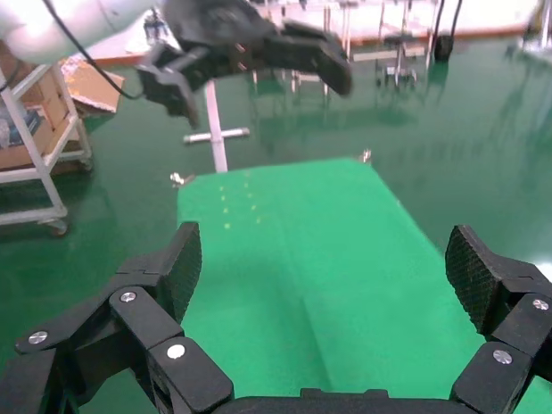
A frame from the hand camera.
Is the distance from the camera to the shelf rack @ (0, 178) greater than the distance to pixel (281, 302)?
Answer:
yes
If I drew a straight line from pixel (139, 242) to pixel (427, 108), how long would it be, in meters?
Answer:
3.033 m
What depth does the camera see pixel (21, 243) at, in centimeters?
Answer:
276.2 cm
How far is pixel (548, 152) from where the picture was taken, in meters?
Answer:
2.999 m
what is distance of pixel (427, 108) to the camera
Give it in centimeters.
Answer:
390.0 cm
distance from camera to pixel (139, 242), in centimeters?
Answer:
261.1 cm
